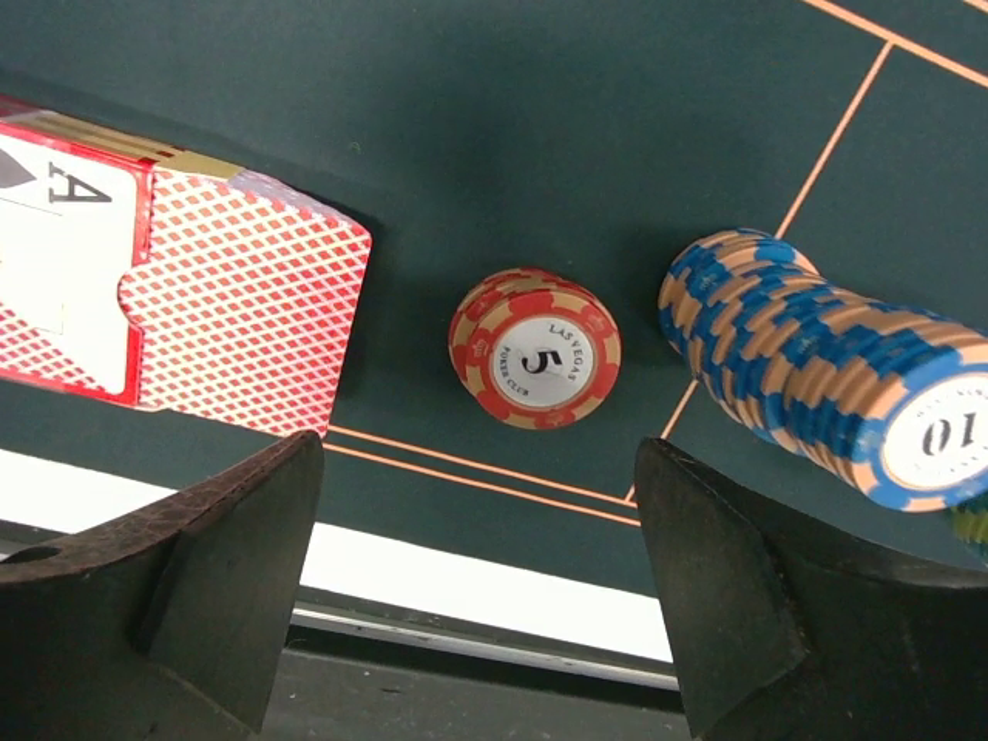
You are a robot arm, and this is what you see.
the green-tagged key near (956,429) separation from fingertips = no green-tagged key visible
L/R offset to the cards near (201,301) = 0.068 m to the left
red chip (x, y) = (536,348)
